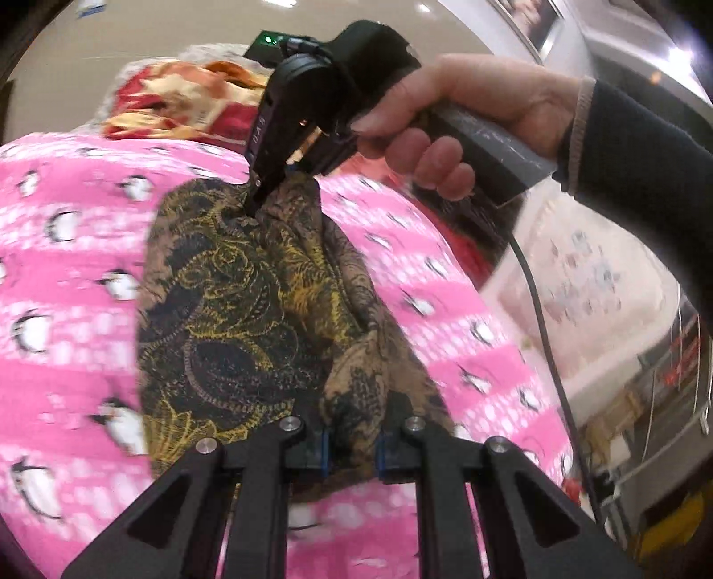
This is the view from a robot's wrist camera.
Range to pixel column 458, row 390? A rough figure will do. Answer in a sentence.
The distance from the camera to pixel column 458, row 390 is 31 centimeters.
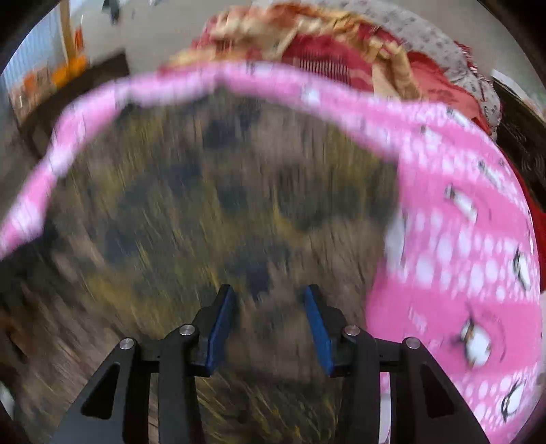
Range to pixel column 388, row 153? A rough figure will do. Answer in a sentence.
The distance from the camera to pixel column 388, row 153 is 15 centimeters.
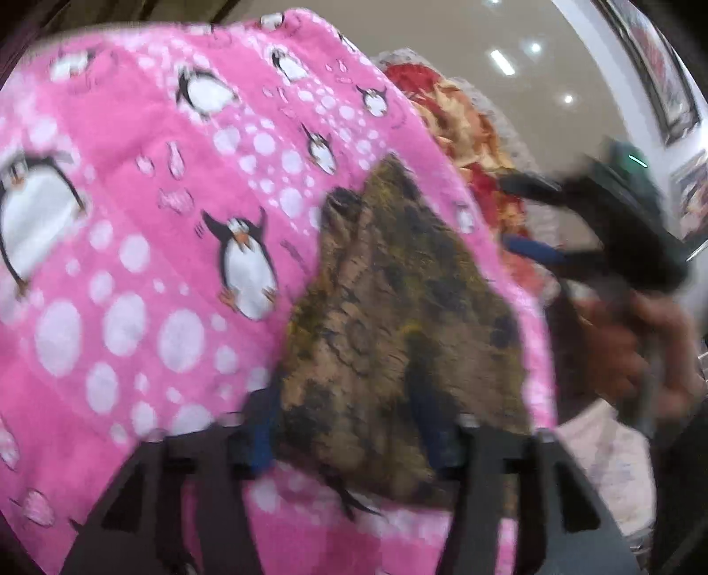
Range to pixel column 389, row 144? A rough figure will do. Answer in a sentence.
The distance from the camera to pixel column 389, row 144 is 27 centimeters.
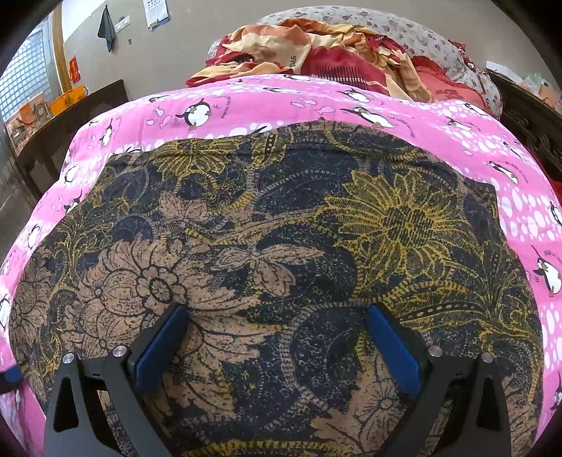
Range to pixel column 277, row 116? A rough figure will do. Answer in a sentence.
The distance from the camera to pixel column 277, row 116 is 18 centimeters.
